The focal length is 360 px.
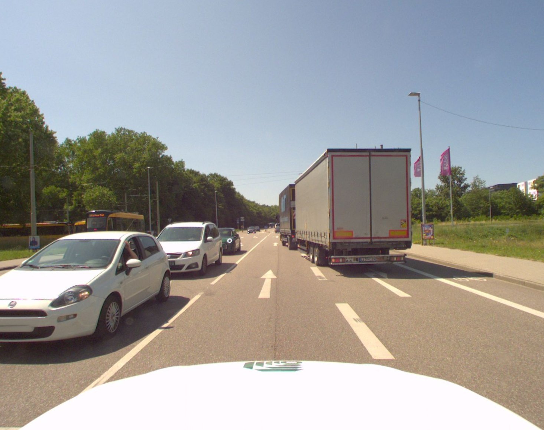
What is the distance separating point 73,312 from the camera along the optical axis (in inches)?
172

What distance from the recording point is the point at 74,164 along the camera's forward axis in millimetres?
75010

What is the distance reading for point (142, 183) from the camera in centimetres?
7173

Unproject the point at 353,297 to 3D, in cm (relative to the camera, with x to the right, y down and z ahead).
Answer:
(170, 171, 749)

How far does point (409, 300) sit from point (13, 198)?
41.7 m

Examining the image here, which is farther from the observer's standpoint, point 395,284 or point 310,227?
point 310,227

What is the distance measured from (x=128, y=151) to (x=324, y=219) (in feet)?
232

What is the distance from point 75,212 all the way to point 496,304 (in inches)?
3371

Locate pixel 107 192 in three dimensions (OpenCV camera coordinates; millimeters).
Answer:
(-31099, -4076, 67933)

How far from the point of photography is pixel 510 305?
675cm

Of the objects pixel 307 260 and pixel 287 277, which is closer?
pixel 287 277

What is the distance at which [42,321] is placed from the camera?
4171mm

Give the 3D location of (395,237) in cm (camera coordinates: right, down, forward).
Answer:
(358, 65, 1045)

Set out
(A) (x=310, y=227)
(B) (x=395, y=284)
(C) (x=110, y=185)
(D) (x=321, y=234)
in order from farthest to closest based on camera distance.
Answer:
(C) (x=110, y=185), (A) (x=310, y=227), (D) (x=321, y=234), (B) (x=395, y=284)

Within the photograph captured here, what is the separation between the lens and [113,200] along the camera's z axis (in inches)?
2740

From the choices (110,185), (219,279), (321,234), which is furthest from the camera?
(110,185)

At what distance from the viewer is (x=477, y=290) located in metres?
8.18

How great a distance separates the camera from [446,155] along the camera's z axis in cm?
5357

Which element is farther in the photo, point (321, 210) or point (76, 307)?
point (321, 210)

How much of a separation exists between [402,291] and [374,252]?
3.85 metres

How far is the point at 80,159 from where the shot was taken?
73126 millimetres

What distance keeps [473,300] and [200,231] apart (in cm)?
881

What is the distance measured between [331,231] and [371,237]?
1.18 m
